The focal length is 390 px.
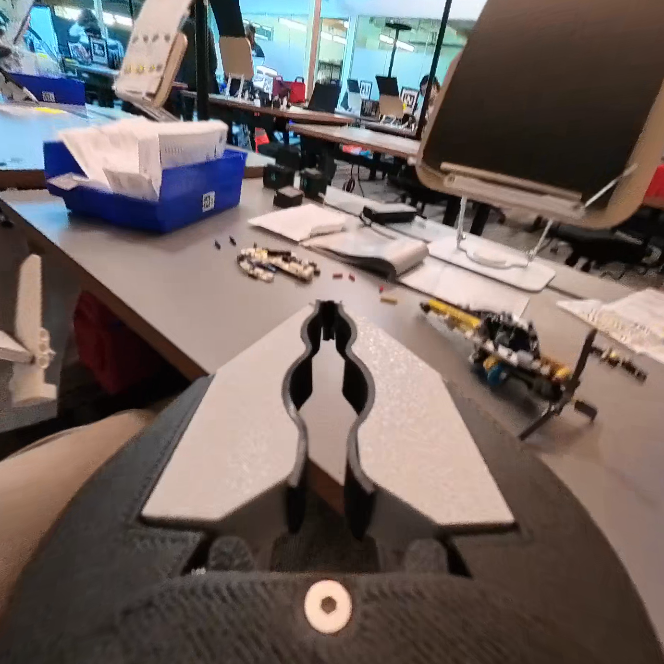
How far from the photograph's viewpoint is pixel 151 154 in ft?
1.95

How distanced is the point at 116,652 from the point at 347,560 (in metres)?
0.96

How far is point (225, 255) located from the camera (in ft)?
1.94

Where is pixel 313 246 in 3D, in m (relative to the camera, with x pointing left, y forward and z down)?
(0.032, 0.674, -0.147)

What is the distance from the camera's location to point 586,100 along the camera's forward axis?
0.58m

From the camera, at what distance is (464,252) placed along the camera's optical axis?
2.533 ft

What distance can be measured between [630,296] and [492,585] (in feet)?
2.72

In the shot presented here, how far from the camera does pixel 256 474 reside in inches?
2.78

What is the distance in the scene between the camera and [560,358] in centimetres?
47.4

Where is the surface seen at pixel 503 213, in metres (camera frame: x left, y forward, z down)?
(-1.984, 4.505, -1.371)

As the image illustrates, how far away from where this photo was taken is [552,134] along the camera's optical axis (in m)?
0.59

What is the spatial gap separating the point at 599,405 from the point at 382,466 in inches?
16.79

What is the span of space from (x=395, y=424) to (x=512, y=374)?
0.35 metres

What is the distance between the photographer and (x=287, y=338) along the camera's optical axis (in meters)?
0.11

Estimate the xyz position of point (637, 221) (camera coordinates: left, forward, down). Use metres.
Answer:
(-1.335, 1.703, -0.482)

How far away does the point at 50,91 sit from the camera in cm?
166.4
